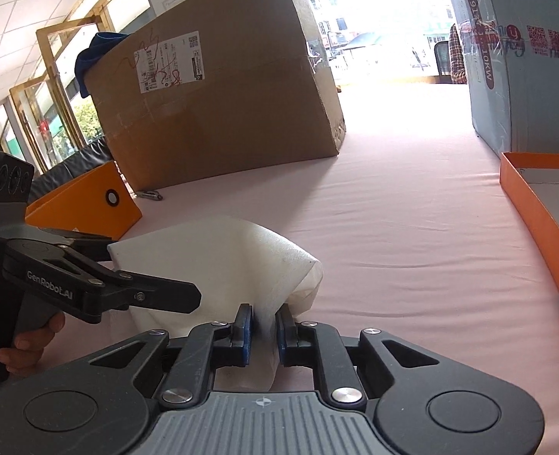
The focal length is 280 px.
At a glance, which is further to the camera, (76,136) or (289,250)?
(76,136)

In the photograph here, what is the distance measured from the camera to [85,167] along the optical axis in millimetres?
1776

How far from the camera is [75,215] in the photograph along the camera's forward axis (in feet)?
0.969

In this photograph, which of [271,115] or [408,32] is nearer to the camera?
[271,115]

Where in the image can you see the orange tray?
(539, 216)

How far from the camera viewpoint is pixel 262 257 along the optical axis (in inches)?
5.40

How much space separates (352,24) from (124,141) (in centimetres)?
342.6

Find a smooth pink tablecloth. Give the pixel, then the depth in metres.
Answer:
(404,224), 0.212 metres

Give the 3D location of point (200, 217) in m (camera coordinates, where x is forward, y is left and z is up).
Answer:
(0.335, 0.094, 0.012)

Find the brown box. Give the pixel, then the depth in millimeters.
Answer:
[223, 111], 386 millimeters

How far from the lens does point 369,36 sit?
2.779 meters

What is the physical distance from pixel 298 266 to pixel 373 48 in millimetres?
3669

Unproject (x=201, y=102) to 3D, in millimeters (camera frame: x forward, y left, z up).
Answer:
(385, 112, 185)

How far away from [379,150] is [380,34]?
3.413 metres

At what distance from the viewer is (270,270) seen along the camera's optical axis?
0.132 m

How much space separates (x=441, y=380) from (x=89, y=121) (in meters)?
3.988

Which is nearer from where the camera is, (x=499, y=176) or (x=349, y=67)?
(x=499, y=176)

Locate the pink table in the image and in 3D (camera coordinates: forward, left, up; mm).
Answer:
[404,247], at (190, -89, -13)

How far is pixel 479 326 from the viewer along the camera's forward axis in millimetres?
118

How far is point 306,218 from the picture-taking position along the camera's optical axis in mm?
262

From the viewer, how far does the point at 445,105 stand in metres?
0.505

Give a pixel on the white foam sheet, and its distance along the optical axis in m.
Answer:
(227,262), 0.147 m
